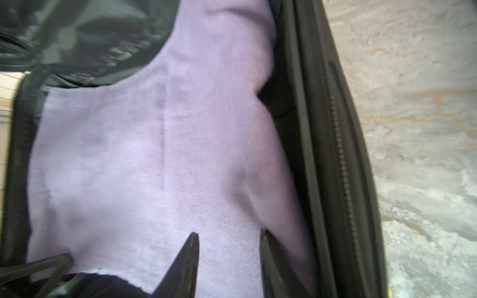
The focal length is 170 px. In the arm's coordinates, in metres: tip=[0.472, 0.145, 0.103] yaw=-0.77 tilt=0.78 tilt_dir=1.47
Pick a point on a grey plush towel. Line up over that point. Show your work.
Grey plush towel: at (158, 160)
Spot straight below the gripper: (243, 227)
Offset right in the picture ≈ -0.083 m
Offset up in the picture ≈ 0.044 m
Picture right, in the arm's axes = (cos(yaw), sin(yaw)) = (cos(-0.77), sin(-0.77)) = (0.718, -0.696)
Picture up, in the arm's axes = (-sin(yaw), cos(yaw)) = (0.696, 0.718)
Move = offset right × picture right + offset up × picture up = -0.083 × (0.718, -0.696) + 0.044 × (0.696, 0.718) = (-0.029, 0.089) m
Target = tip + move = (0.472, 0.145) + (-0.029, 0.089) = (0.443, 0.234) m
Distance to move = √((-0.029)² + 0.089²) = 0.094 m
Already lined up (within 0.02 m)? 0.094 ≥ 0.02, so no
